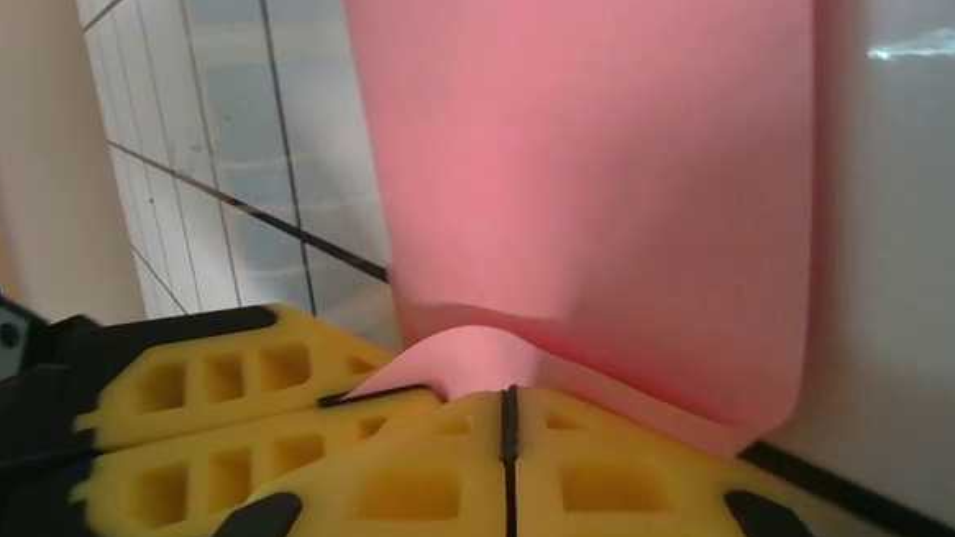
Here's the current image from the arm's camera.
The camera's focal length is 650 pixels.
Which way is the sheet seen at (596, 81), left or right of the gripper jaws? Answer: Right
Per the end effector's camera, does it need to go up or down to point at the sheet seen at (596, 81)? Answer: Up
